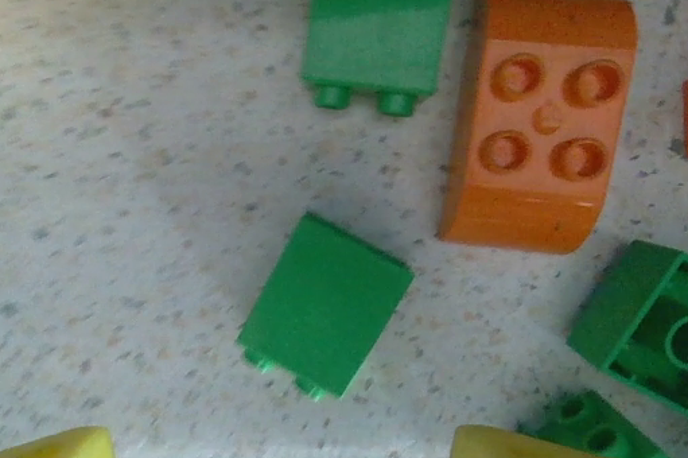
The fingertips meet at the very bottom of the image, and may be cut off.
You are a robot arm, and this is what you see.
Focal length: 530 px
the orange brick above/below tool axis (wrist cam) (cm) = 4.9 up
fingers to the orange brick forward along the gripper's axis (cm) = 4.8
lateral move to align with the orange brick (cm) = 5.6 to the right
